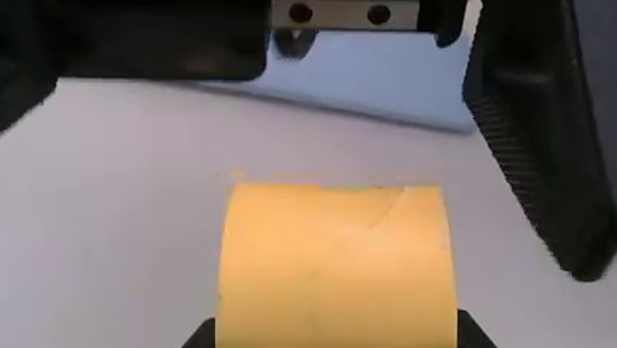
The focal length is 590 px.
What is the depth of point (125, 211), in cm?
38.0
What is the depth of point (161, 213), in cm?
38.5
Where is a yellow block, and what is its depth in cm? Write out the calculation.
Location: (337, 318)
Edges: (217, 337), (455, 337)
Size in the image = 455 - 217 = 238 px
Actual size ≈ 3.1 cm
Depth = focal length · actual size / size in the image = 590 · 3.1 / 238 = 7.7 cm
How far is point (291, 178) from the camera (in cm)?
43.6
